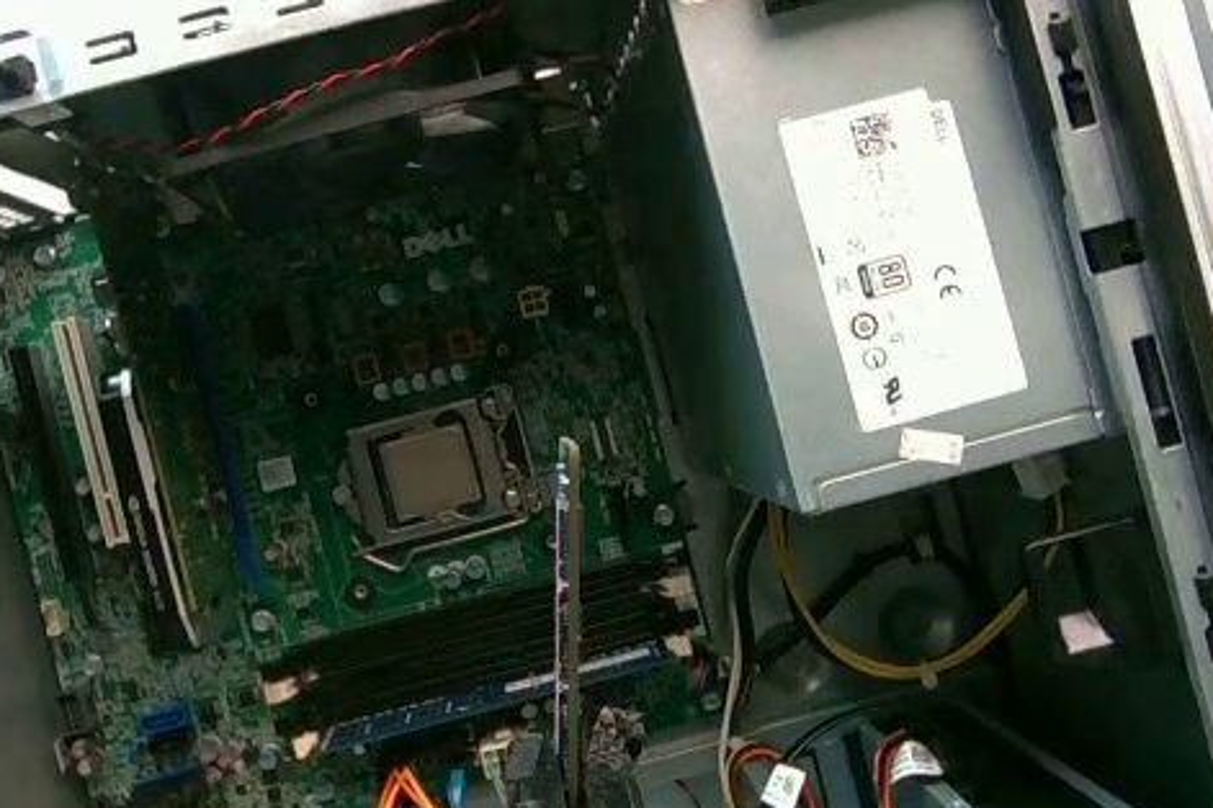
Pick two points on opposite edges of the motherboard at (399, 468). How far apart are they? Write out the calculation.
Real size ≈ 24.5 cm
Opposite edges: (26, 549), (657, 412)
Size in pixels = √((657 - 26)² + (549 - 412)²) = 646 px
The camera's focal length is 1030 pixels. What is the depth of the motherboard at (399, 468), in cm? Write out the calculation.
Distance from the camera = focal length × real size / size in pixels = 1030 × 24.5 / 646 = 39.1 cm
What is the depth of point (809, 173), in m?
0.248
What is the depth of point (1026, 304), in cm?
24.8
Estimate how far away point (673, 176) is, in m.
0.293
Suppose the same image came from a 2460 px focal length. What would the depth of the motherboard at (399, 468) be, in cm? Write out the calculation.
Distance from the camera = focal length × real size / size in pixels = 2460 × 24.5 / 646 = 93.3 cm
